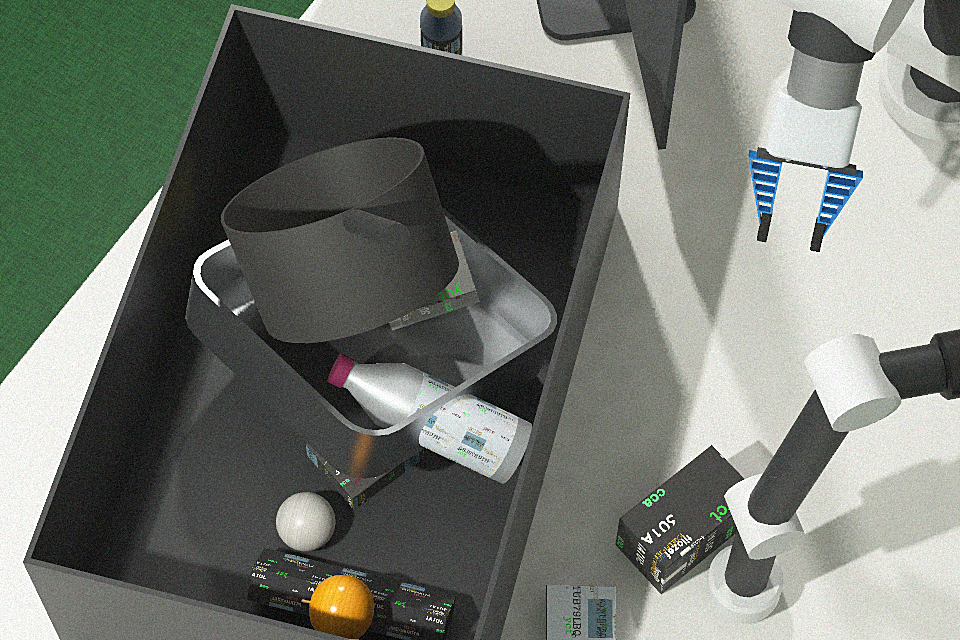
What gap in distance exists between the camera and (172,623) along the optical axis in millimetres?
2066

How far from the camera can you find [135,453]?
7.552ft

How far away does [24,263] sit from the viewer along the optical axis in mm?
3295

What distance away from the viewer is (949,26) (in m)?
2.30

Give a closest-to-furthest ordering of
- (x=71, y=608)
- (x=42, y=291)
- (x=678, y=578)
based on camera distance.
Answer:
(x=71, y=608) < (x=678, y=578) < (x=42, y=291)

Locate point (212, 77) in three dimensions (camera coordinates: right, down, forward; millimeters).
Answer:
(-258, -234, 2257)

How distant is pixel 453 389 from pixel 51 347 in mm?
446

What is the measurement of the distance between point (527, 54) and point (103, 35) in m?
1.14

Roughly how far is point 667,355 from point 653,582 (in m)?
0.25

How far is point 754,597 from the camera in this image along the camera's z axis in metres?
2.21

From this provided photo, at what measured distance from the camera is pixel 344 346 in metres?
2.27

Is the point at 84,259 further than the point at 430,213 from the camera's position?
Yes

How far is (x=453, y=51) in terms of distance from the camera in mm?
2470

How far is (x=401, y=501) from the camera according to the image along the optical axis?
2.28m

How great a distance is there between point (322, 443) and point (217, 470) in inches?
6.97

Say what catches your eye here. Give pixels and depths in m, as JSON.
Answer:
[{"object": "bottle", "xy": [441, 26], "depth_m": 2.428}]

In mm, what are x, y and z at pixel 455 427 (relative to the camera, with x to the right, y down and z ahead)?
(-23, 100, 2174)
